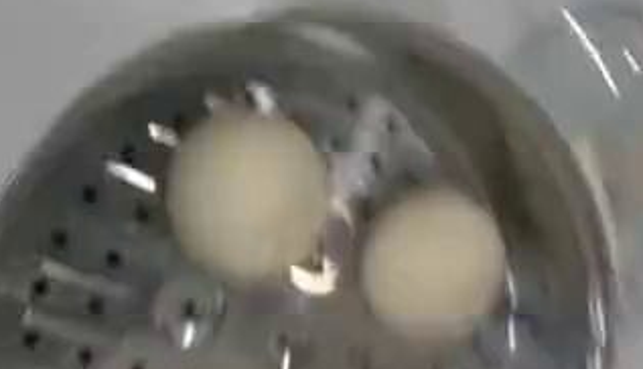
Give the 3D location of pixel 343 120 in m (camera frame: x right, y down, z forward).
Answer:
(0.011, -0.032, 0.345)

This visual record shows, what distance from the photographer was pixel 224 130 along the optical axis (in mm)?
291

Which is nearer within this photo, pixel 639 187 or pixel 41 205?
pixel 41 205

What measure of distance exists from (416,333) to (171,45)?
196mm

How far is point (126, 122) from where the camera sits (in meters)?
0.301

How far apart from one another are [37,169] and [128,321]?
84mm

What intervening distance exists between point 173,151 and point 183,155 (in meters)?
0.015

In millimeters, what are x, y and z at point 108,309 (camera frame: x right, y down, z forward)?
(-98, 57, 299)

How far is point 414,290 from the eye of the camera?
1.052 ft

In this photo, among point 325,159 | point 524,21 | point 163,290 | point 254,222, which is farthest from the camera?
point 524,21

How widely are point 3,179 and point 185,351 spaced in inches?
7.62

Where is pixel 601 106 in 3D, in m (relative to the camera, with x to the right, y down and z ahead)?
(0.255, -0.070, 0.613)

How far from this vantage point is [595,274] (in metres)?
0.318

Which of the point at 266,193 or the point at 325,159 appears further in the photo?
the point at 325,159

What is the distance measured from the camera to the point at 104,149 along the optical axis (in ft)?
0.978

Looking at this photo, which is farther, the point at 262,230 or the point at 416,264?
the point at 416,264

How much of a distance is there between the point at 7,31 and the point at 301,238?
10.22 inches

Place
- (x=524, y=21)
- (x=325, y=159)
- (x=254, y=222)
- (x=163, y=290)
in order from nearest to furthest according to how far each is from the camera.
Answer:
(x=254, y=222)
(x=163, y=290)
(x=325, y=159)
(x=524, y=21)

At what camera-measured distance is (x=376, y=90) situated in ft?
1.134

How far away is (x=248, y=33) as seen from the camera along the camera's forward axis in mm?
261

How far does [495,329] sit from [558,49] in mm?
324

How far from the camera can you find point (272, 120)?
0.297 metres

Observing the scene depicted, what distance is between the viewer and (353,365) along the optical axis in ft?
1.140
